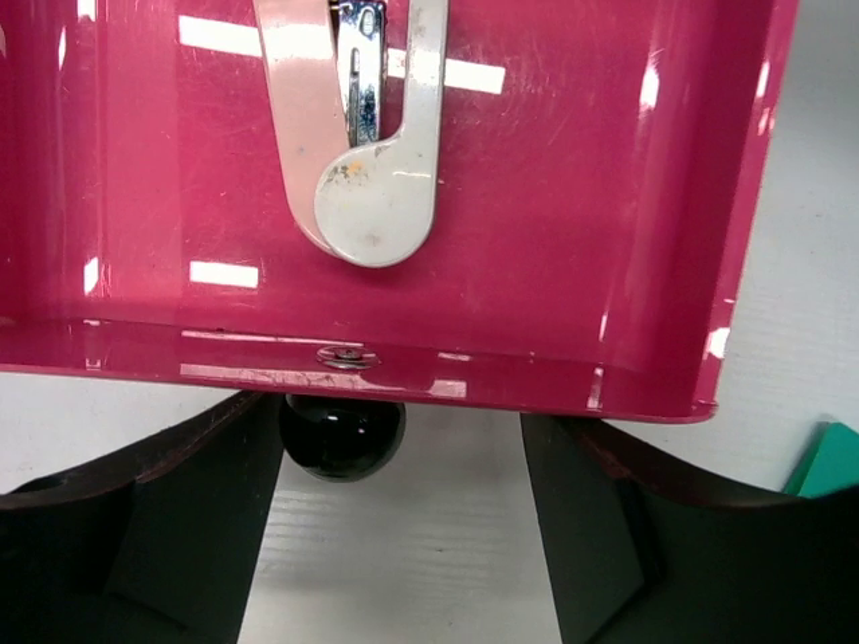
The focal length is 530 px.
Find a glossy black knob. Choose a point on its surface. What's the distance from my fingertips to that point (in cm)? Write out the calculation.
Where the fingertips would meet: at (405, 390), depth ≈ 14.9 cm
Glossy black knob: at (338, 439), depth ≈ 12.5 cm
Forward = object depth - fingertip depth = 12.5 - 14.9 = -2.4 cm
Right of the fingertips ≈ -1.5 cm
Down from the fingertips ≈ 0.9 cm
Straight-line distance = √(forward² + right² + down²) = √((-2.4)² + (-1.5)² + 0.9²) = 3.0 cm
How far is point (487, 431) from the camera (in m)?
0.191
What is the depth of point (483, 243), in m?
0.149
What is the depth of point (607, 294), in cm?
15.3
